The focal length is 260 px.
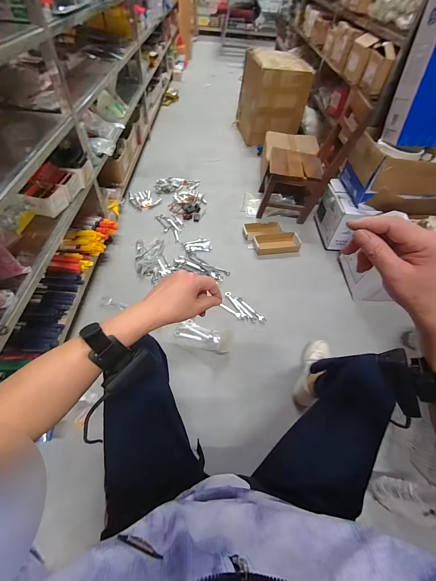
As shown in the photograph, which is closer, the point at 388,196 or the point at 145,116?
the point at 388,196

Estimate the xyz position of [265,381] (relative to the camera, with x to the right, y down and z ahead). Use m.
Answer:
(0.165, 0.315, 0.914)

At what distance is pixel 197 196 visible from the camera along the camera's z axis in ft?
4.998

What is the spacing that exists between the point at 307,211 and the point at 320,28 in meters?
1.299

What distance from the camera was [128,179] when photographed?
147.7 centimetres

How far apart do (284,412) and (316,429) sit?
0.336m

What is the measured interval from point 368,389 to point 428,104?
1.095 meters

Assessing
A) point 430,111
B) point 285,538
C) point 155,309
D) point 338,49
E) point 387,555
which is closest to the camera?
point 387,555

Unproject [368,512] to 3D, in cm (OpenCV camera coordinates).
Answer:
(41.5, 61.4, 73.1)

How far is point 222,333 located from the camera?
0.985 metres

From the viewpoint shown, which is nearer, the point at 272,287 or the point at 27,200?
the point at 27,200

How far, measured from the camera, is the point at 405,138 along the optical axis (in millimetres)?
1018

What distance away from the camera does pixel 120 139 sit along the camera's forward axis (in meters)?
1.386

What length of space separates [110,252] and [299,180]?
38.34 inches

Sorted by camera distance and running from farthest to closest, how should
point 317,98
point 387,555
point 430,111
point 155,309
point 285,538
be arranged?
point 317,98
point 430,111
point 155,309
point 285,538
point 387,555

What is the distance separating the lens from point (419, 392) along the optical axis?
28.4 cm

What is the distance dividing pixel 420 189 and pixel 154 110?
6.506 ft

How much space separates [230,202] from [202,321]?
0.856 metres

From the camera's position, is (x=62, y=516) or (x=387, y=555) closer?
(x=387, y=555)

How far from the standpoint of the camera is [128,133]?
4.898 ft

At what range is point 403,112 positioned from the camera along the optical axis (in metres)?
0.996

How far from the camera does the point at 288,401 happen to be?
0.876 meters

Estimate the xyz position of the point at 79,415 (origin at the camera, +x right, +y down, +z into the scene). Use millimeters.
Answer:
(-413, 373, 792)
